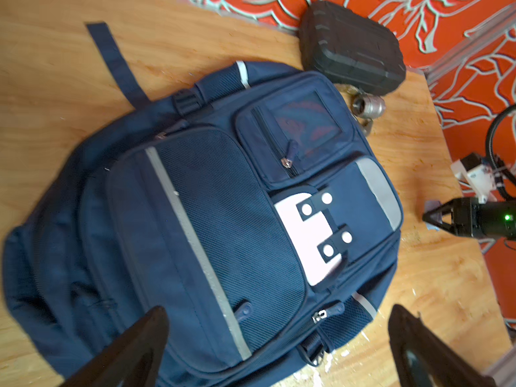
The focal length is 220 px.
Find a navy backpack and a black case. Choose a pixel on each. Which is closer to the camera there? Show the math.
Navy backpack: at (222, 209), depth ≈ 25.3 cm
Black case: at (349, 47), depth ≈ 43.6 cm
Depths: 25.3 < 43.6
Answer: navy backpack
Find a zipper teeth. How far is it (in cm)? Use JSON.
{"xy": [292, 172], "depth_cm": 31.8}
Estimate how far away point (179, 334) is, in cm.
19.6
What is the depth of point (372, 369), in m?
0.358
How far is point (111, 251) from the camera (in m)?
0.209
